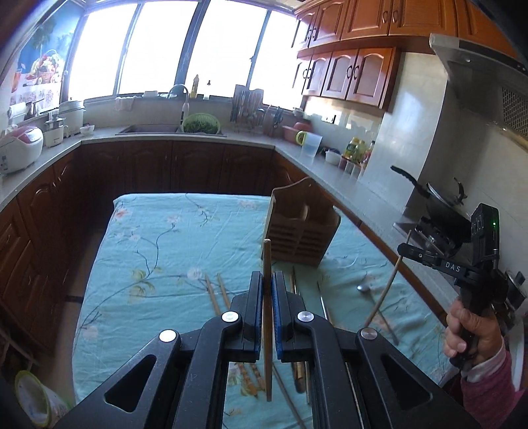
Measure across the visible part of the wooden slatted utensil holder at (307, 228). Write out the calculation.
Physical span ≈ 19.4 cm
Edge pixels: (294, 262), (312, 179)
Apparent span = sqrt((312 - 294)^2 + (262 - 179)^2) = 85 px
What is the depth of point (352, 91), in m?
1.156
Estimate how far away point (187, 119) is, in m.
1.388
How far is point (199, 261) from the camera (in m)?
0.428
